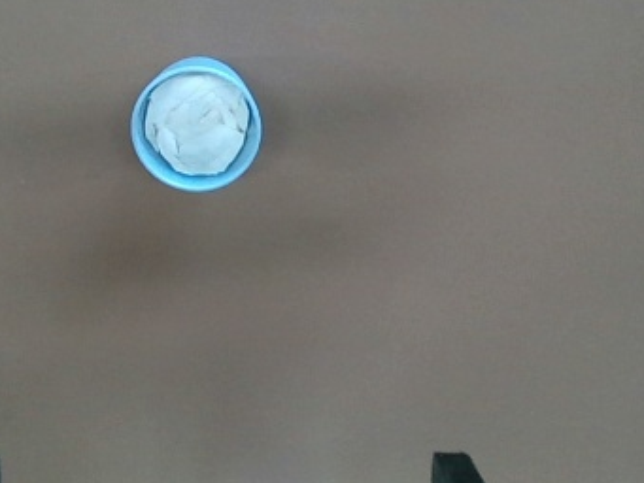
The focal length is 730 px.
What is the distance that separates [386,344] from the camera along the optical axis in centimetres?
63.8

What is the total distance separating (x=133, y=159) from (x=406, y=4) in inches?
9.17

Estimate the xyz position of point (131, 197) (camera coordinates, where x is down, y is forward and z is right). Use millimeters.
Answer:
(-35, 556, -148)

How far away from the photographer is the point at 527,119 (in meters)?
0.574

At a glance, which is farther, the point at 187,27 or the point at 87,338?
the point at 87,338

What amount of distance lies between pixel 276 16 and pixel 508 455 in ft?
1.487

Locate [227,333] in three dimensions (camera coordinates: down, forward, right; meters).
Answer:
(0.076, 0.614, -0.080)

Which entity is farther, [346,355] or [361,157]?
[346,355]

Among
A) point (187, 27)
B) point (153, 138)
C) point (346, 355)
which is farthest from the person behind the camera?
point (346, 355)

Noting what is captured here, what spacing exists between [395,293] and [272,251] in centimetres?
11.0

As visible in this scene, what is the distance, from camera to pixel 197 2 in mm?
505

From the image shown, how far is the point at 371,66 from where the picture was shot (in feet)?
1.774

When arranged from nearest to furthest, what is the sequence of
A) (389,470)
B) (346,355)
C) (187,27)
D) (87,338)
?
(187,27)
(87,338)
(346,355)
(389,470)

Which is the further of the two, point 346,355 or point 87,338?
point 346,355

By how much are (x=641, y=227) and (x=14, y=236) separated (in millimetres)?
508

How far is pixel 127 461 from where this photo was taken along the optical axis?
652mm

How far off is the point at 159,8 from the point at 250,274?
0.220 m

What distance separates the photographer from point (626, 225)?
0.622 metres

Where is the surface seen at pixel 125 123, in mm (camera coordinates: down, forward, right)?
(-88, 532, -147)

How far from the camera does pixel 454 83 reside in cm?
55.5

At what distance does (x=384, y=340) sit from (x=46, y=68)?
351 mm

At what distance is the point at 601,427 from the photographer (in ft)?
2.309

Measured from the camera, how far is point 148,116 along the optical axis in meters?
0.462
